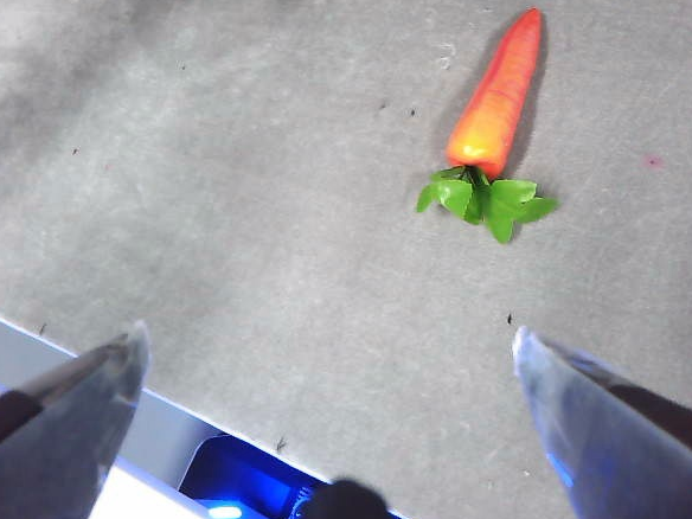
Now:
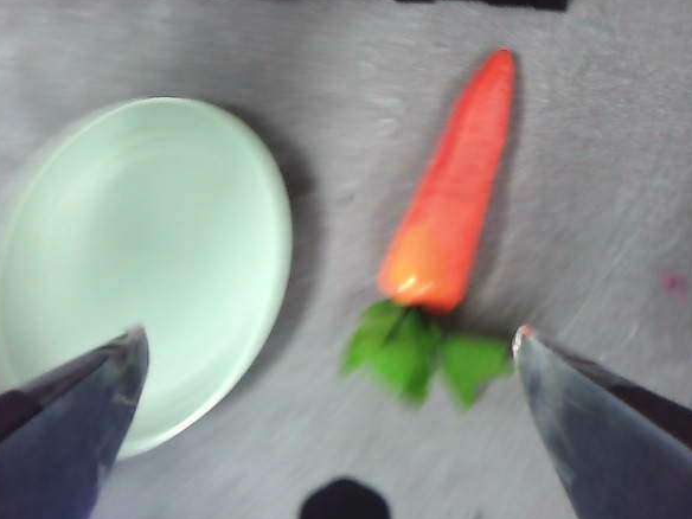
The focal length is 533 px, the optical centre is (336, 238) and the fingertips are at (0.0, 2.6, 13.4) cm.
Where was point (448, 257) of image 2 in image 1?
[496, 134]
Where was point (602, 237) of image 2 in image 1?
[603, 134]
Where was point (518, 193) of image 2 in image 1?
[543, 106]
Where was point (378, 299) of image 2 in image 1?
[440, 170]
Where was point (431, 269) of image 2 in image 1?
[483, 141]
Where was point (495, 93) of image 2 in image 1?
[528, 35]
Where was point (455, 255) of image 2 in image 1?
[501, 133]
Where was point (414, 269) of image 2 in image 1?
[470, 141]
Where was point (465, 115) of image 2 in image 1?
[505, 48]
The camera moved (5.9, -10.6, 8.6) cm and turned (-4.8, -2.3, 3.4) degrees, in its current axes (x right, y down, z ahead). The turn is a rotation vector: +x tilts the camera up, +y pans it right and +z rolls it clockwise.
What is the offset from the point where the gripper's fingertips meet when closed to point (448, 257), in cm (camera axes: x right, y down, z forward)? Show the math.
Match in image 1: (496, 134)
Lens distortion: small
Corrected for the turn = (496, 134) rotated by (4.8, 2.3, -3.4) degrees = (515, 75)
Parallax in y = 75 - 257 = -182 px
Pixels from centre = 75 - 238 = -163 px
Depth = (focal length * move down - pixels from centre * move ahead) / parallax = (533 * (-10.6) - (-163) * 8.6) / (-182) = (-5649.8 - (-1401.8)) / (-182) = -4248 / (-182) = 23.3 cm
Right of the camera = (x - centre x) * depth / focal length = (448 - 336) * 23.3 / 533 = 4.9 cm
Down from the camera = (y - centre y) * depth / focal length = (257 - 238) * 23.3 / 533 = 0.8 cm
Offset = (right, down, depth) - fingertips = (4.9, 0.8, 23.3) - (0.0, 2.6, 13.4) = (4.9, -1.8, 9.9) cm
Would the fingertips close on that exact spot? no
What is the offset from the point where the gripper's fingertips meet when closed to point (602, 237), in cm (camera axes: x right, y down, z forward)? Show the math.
Match in image 1: (603, 134)
Lens distortion: small
Corrected for the turn = (603, 134) rotated by (4.8, 2.3, -3.4) degrees = (628, 67)
Parallax in y = 67 - 237 = -170 px
Pixels from centre = 67 - 238 = -171 px
Depth = (focal length * move down - pixels from centre * move ahead) / parallax = (533 * (-10.6) - (-171) * 8.6) / (-170) = (-5649.8 - (-1470.6)) / (-170) = -4179.2 / (-170) = 24.6 cm
Right of the camera = (x - centre x) * depth / focal length = (602 - 336) * 24.6 / 533 = 12.3 cm
Down from the camera = (y - centre y) * depth / focal length = (237 - 238) * 24.6 / 533 = 0.0 cm
Offset = (right, down, depth) - fingertips = (12.3, 0.0, 24.6) - (0.0, 2.6, 13.4) = (12.3, -2.6, 11.2) cm
Would the fingertips close on that exact spot? no
